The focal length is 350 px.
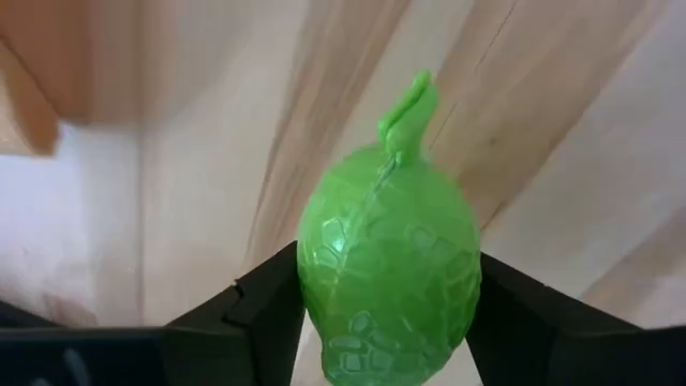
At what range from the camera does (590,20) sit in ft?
0.317

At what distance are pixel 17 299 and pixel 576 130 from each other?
0.363 m

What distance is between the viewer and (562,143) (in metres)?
0.116

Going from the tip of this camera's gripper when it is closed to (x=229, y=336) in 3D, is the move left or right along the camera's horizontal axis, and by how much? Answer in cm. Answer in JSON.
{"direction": "left", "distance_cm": 2.8}

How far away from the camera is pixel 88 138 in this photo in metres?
0.158

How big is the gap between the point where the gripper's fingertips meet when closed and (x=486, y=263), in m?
0.034

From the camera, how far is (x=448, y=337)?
0.260ft

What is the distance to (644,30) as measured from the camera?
0.095 m

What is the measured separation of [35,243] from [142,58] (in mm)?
162

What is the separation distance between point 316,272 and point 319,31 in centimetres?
7.8

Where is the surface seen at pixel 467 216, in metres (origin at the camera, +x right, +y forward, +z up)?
(0.029, 0.083, -0.006)

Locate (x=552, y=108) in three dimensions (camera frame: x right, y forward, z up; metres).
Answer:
(0.067, 0.111, 0.026)

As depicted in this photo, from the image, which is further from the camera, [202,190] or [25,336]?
[202,190]

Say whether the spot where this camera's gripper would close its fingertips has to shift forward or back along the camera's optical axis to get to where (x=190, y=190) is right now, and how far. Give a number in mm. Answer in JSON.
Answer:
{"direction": "forward", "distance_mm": 53}

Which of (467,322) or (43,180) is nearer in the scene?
(467,322)

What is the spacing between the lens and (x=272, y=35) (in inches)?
4.60

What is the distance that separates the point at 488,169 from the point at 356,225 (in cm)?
7.3

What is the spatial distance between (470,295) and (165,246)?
0.166 m

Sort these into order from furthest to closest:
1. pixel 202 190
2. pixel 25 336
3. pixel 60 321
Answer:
pixel 60 321
pixel 202 190
pixel 25 336

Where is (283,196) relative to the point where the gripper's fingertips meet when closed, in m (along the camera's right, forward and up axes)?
(-0.037, 0.043, 0.016)

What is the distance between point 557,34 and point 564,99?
2.0 centimetres

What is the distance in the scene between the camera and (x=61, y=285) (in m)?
0.232

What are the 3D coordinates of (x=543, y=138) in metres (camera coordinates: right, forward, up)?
(0.067, 0.117, 0.017)

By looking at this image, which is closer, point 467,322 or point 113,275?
point 467,322

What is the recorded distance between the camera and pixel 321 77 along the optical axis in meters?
0.121

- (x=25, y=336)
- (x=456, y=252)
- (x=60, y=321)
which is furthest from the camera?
(x=60, y=321)

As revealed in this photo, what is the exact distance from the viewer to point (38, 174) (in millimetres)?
177
